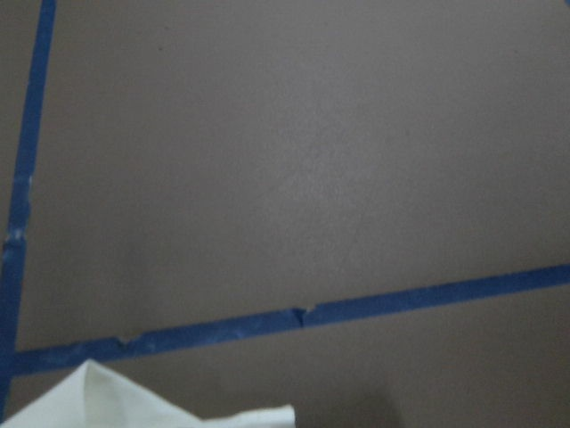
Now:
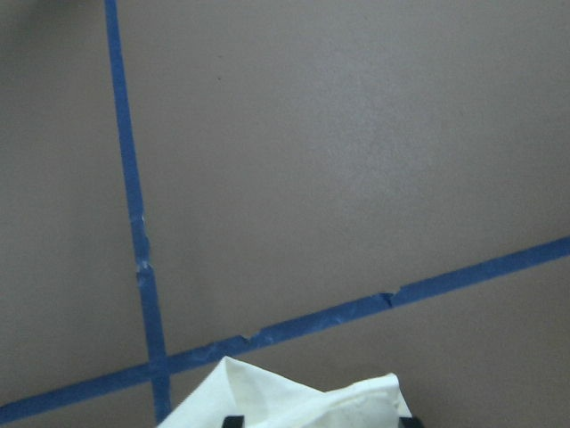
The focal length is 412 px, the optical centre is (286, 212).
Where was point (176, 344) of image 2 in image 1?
[31, 338]
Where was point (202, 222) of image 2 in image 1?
[100, 198]
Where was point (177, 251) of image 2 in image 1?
[61, 226]
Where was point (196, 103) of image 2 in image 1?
[125, 69]
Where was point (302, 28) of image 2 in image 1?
[259, 17]
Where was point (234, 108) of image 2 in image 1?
[167, 82]
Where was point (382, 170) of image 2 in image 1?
[317, 176]
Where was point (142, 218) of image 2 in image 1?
[30, 179]
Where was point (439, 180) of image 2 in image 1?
[376, 196]
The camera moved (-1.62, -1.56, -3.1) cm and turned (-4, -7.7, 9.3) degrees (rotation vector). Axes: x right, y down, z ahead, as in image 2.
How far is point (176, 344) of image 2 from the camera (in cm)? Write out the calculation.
Same point in image 1: (31, 338)
Lens distortion: small
Without the rotation = (31, 338) rotated by (4, 7.7, -9.3) degrees = (125, 332)
Shift in x = 125 - 176 = -51 px
Pixels from centre = 125 - 286 = -161 px
Depth = (focal length × move right - pixels from centre × move ahead) / shift = (412 × (-1.62) - (-161) × (-3.1)) / (-51) = (-667.44 - 499.1) / (-51) = -1166.54 / (-51) = 22.9 cm
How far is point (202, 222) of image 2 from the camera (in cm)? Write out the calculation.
Same point in image 1: (100, 198)
Lens distortion: small
Without the rotation = (100, 198) rotated by (4, 7.7, -9.3) degrees = (161, 195)
Shift in x = 161 - 202 = -41 px
Pixels from centre = 161 - 286 = -125 px
Depth = (focal length × move right - pixels from centre × move ahead) / shift = (412 × (-1.62) - (-125) × (-3.1)) / (-41) = (-667.44 - 387.5) / (-41) = -1054.94 / (-41) = 25.7 cm
